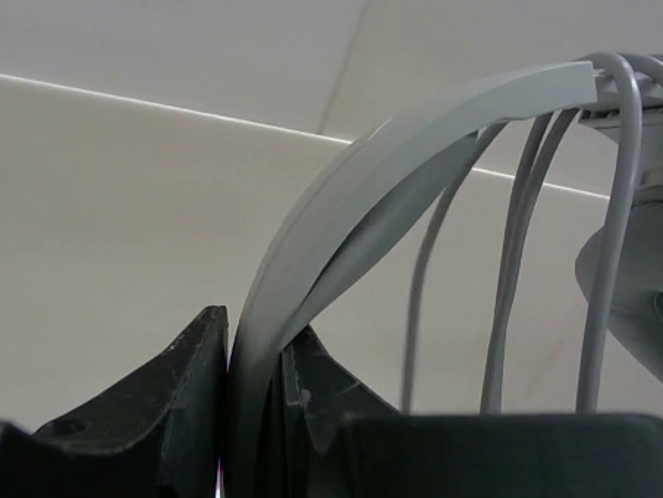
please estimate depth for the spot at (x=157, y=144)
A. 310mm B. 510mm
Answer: B
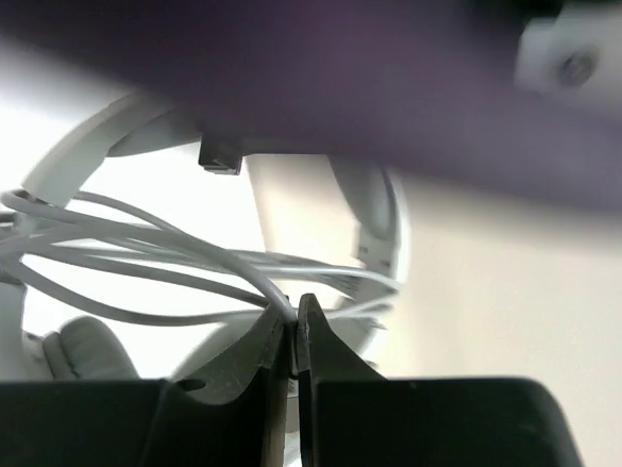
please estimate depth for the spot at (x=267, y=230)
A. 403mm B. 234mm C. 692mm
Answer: C
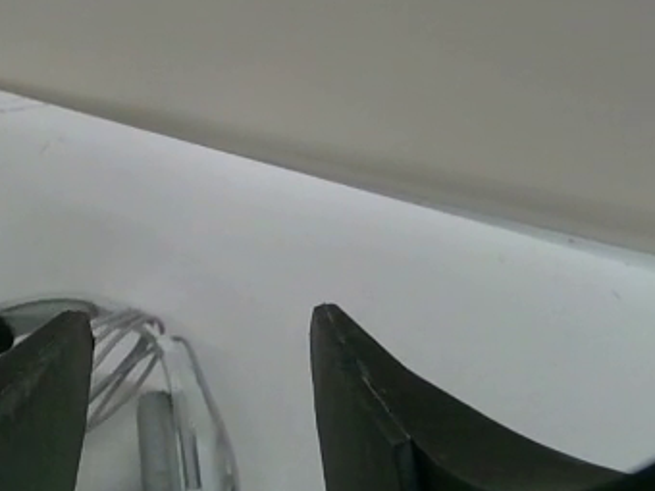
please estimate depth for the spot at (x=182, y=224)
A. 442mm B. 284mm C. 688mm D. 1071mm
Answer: C
